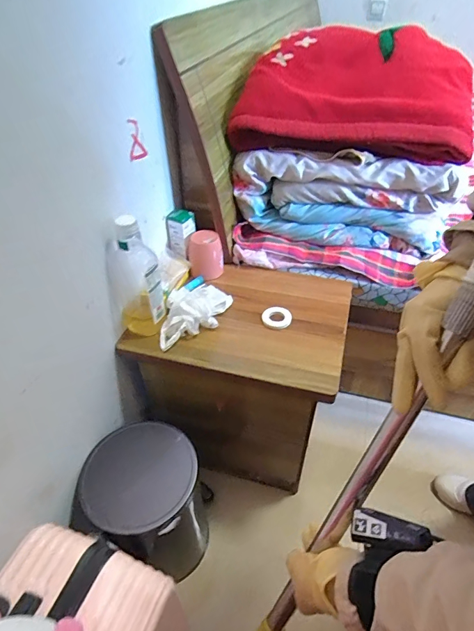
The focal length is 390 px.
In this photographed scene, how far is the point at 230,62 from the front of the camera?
3.131ft

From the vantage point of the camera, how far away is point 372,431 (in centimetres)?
115.5

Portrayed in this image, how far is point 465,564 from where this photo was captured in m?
0.281

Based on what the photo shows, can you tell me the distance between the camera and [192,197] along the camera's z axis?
0.957m

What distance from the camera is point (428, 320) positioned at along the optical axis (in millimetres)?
361

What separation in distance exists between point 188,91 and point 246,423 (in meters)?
0.698

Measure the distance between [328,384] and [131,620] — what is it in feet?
1.507

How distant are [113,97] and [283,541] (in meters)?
1.057

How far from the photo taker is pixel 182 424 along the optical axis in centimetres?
94.1

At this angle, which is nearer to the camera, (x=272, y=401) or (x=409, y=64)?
(x=272, y=401)

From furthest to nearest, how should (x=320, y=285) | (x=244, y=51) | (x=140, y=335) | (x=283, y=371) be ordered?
1. (x=244, y=51)
2. (x=320, y=285)
3. (x=140, y=335)
4. (x=283, y=371)

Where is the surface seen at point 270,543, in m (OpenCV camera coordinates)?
(0.086, 0.588, 0.974)

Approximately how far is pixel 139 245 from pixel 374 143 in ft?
1.814

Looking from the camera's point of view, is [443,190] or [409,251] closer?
[443,190]

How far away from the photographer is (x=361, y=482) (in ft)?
1.332

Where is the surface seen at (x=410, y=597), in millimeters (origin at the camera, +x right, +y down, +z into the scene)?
(132, 216, 286)

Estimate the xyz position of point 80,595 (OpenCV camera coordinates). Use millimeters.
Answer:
(-208, 373, 502)

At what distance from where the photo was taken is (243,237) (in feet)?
3.403

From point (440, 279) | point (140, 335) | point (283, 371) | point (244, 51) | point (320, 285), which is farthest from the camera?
point (244, 51)

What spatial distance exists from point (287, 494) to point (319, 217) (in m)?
0.735

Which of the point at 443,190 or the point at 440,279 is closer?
the point at 440,279

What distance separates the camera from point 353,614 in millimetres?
341

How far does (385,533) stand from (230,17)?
3.805ft
